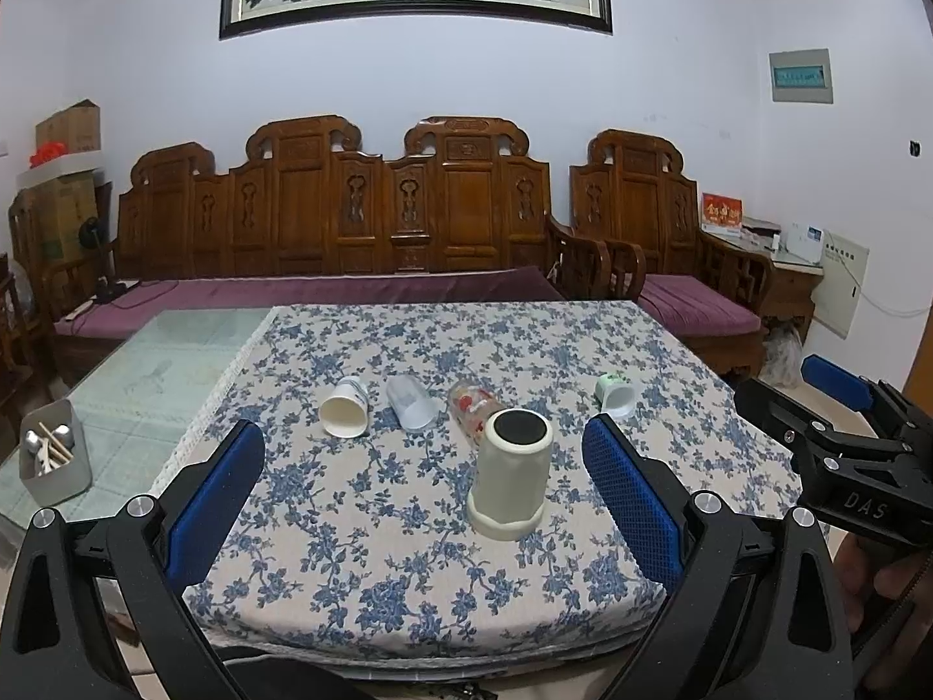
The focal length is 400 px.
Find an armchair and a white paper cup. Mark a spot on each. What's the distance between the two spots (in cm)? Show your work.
Armchair: at (671, 258), depth ≈ 161.6 cm
White paper cup: at (345, 408), depth ≈ 53.9 cm
Difference in the image plane ≈ 133.9 cm
Depth difference = 161.6 − 53.9 = 107.7 cm
Distance = √(difference in the image plane² + depth difference²) = √(133.9² + 107.7²) = 171.8 cm
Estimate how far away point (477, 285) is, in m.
1.47
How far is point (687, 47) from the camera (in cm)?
135.3
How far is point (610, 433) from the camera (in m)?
0.10
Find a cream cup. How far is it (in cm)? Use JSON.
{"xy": [513, 474], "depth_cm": 34.9}
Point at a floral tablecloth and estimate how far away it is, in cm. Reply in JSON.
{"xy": [400, 549], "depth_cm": 37.4}
